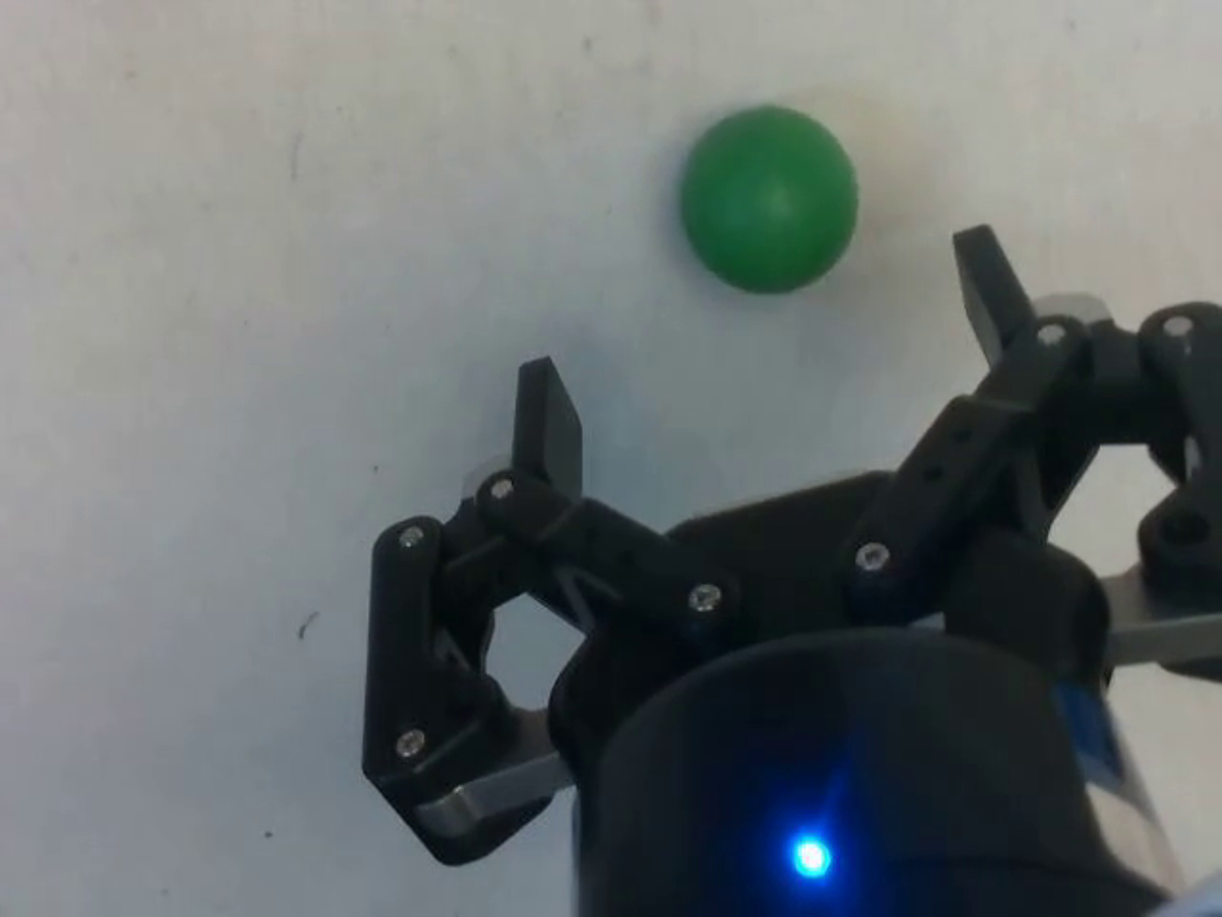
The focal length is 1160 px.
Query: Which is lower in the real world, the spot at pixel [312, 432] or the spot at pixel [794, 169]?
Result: spot at pixel [312, 432]
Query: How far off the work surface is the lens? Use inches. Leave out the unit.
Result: 11.4
